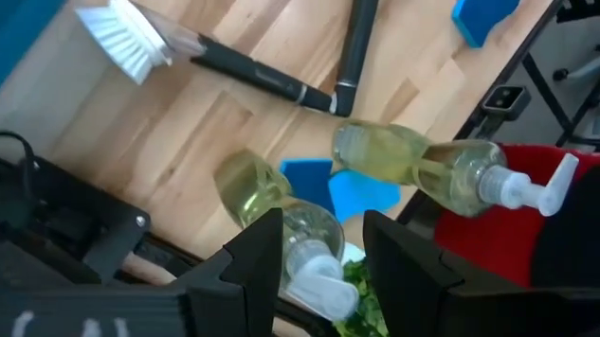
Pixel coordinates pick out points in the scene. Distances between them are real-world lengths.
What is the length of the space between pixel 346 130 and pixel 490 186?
19.2cm

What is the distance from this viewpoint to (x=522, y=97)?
43.7cm

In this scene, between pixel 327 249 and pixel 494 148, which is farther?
pixel 494 148

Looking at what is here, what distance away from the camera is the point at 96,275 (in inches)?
8.90

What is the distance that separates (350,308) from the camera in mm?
147

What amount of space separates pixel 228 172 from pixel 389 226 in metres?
0.242

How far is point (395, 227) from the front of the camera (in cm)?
8.9

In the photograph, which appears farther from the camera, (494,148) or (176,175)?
(176,175)

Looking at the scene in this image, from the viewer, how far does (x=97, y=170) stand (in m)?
0.311

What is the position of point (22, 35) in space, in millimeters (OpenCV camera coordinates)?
(-244, -117, 269)

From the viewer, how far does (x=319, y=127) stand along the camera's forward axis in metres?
0.392

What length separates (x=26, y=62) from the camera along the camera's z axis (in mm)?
274

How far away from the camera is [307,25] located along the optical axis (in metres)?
0.357

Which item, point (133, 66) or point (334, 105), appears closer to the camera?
point (133, 66)

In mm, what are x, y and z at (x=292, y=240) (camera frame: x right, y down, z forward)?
(-4, 40, 170)

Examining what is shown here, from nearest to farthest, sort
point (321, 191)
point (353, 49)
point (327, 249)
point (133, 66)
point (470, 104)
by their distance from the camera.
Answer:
point (327, 249)
point (133, 66)
point (353, 49)
point (321, 191)
point (470, 104)

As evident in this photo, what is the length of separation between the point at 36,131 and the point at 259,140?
8.46 inches

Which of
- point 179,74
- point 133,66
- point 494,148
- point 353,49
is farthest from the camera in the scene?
point 353,49

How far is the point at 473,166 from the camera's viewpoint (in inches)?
8.93

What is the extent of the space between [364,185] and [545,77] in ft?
6.159

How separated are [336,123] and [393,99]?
93 mm

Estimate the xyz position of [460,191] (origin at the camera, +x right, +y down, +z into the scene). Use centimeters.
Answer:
(12.3, 1.8, 23.4)

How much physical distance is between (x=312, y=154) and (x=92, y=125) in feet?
0.793
